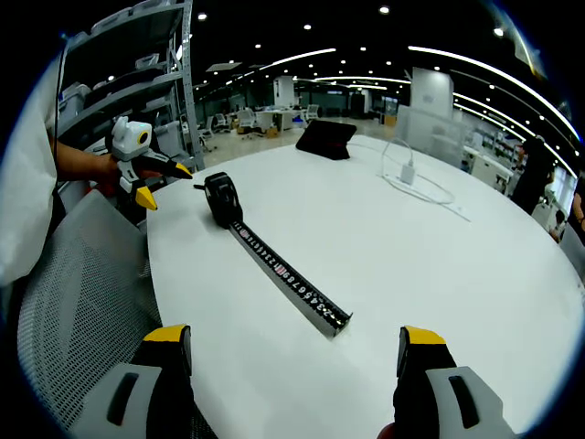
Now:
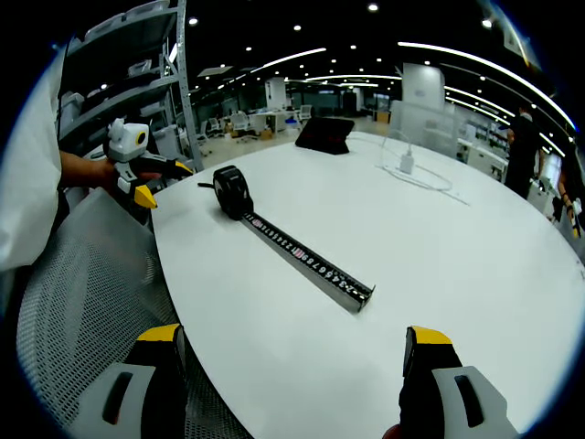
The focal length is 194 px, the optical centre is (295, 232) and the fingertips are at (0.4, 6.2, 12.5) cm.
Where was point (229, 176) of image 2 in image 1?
[219, 185]
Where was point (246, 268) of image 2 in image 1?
[229, 280]
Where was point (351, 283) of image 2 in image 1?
[329, 307]
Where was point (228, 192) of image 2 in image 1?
[216, 200]
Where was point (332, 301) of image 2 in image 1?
[309, 323]
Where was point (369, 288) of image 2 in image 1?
[347, 314]
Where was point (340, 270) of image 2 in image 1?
[319, 292]
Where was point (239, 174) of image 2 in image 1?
[228, 182]
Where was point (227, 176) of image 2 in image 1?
[216, 184]
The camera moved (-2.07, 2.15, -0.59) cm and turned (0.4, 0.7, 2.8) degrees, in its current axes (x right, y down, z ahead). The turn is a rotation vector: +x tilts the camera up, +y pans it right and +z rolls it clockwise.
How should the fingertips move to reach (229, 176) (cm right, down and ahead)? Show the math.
Same point in image 1: (219, 185)
Lens distortion: too large to triangulate
Estimated depth ~ 29.6 cm
Right of the camera ~ -10.7 cm
Down from the camera ~ -9.1 cm
Offset = (right, down, depth) - fingertips = (-10.7, -9.1, 29.6) - (0.4, 6.2, 12.5) = (-11.1, -15.3, 17.1) cm
Between the fingers? no
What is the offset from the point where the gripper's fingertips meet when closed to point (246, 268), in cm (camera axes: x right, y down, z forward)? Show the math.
Same point in image 1: (229, 280)
Lens distortion: too large to triangulate
Estimated depth ~ 22.4 cm
Right of the camera ~ -5.8 cm
Down from the camera ~ 4.3 cm
Offset = (right, down, depth) - fingertips = (-5.8, 4.3, 22.4) - (0.4, 6.2, 12.5) = (-6.2, -1.9, 9.9) cm
Between the fingers? no
